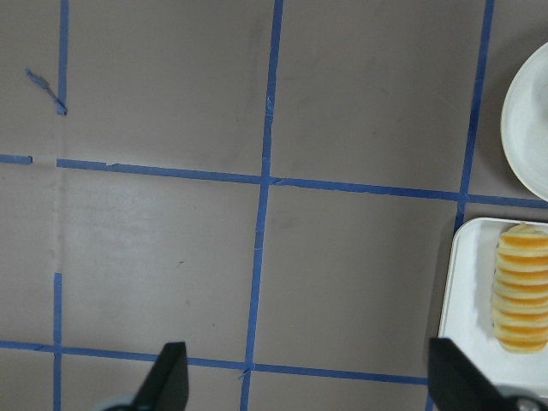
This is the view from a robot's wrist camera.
<question>Which direction and how far sideways to align the fingertips with the plate seen at (467, 324)? I need it in m.</question>
<answer>right: 0.223 m</answer>
<question>From the wrist camera view, how far is the bread seen at (520, 284) from the fingertips? I need it in m.</question>
<answer>about 0.394 m</answer>
